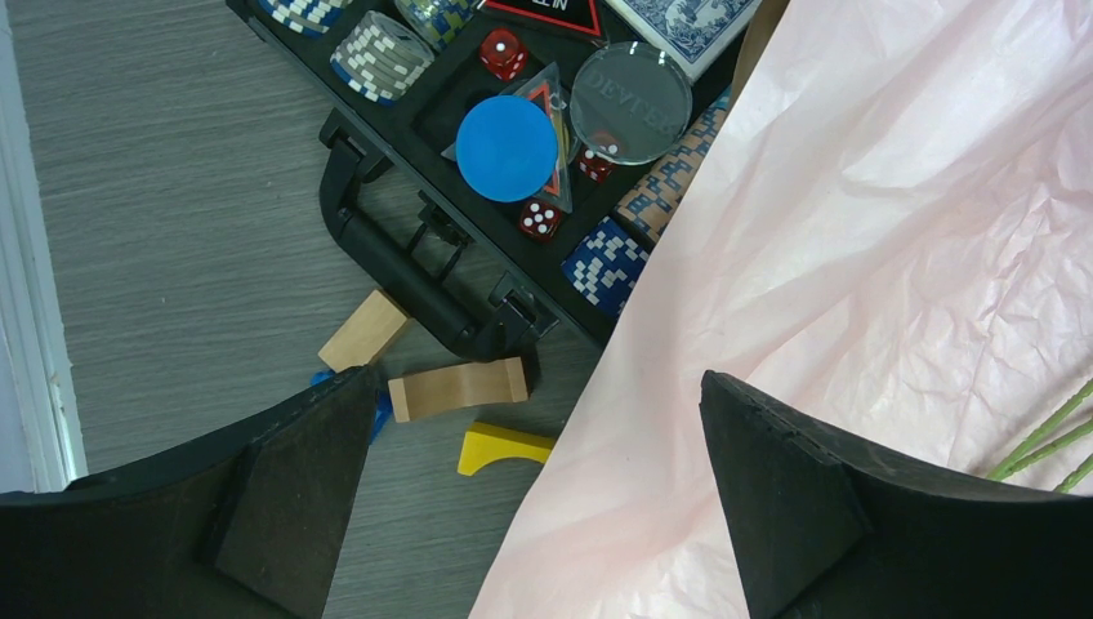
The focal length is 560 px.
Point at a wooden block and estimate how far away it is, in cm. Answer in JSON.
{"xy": [362, 338], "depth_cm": 30.9}
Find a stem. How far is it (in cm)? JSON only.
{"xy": [1079, 396], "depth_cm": 30.9}
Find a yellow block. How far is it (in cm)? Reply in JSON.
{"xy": [495, 444], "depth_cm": 30.9}
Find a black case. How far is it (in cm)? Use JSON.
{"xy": [377, 136], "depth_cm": 27.6}
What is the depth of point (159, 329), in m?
0.337
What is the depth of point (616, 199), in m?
0.272
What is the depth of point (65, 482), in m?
0.341
